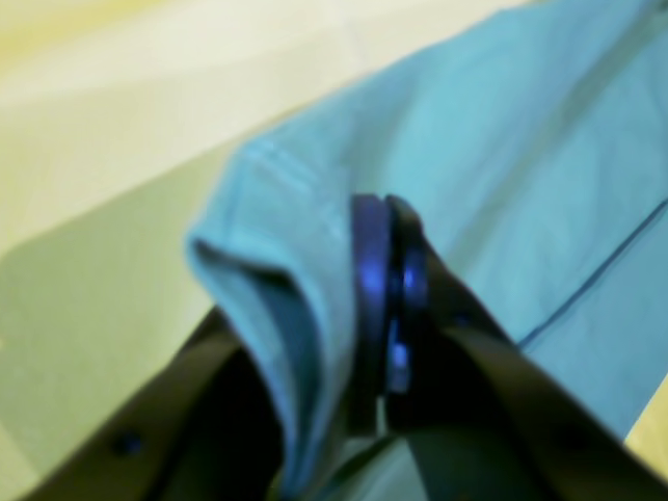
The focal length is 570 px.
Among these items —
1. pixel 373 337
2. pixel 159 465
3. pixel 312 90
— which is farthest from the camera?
pixel 312 90

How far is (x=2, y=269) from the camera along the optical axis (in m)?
0.15

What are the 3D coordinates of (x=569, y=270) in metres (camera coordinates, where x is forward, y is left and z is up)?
(0.290, -0.123, -0.011)

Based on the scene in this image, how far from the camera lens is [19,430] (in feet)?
0.49

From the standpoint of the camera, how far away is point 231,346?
90 mm

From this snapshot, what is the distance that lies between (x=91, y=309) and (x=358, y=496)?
0.12 metres

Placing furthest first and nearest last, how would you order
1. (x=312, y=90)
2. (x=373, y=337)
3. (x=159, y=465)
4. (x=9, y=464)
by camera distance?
1. (x=312, y=90)
2. (x=9, y=464)
3. (x=373, y=337)
4. (x=159, y=465)

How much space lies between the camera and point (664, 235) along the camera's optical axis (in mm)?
346

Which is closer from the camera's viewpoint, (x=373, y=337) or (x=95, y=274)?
(x=373, y=337)

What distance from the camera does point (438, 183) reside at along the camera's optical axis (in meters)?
0.21

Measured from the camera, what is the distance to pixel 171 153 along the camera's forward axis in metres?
0.18

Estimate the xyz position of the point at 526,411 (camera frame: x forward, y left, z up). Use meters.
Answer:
(0.068, -0.024, -0.020)

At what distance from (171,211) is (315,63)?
78mm

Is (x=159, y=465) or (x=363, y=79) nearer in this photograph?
(x=159, y=465)

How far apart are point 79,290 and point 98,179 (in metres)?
0.03

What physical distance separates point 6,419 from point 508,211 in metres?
0.21

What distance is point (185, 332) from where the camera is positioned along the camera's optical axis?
17.5 centimetres

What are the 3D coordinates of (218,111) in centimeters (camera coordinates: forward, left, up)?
(18.6, 3.7, 4.5)

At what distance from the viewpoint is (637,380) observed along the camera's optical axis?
0.32 m

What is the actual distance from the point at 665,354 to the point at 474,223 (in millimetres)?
189

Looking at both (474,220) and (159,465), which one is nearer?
(159,465)

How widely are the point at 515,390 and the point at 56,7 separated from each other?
15.9 cm

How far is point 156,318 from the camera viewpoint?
17.1 centimetres
